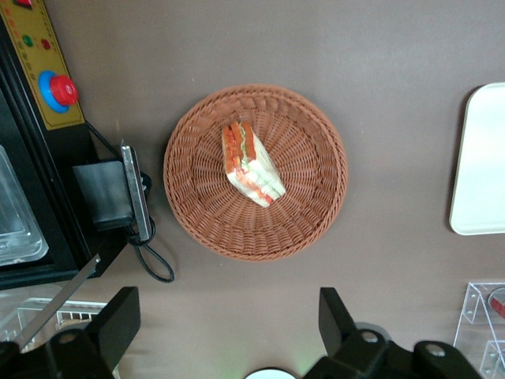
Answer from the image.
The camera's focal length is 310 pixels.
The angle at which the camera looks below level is 72°.
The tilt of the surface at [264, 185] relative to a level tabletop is 40°.
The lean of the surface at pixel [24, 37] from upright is 6°.
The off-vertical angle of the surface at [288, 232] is 44°.
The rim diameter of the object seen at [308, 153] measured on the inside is 26.5 cm.
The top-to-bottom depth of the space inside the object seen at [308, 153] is 4.4 cm.
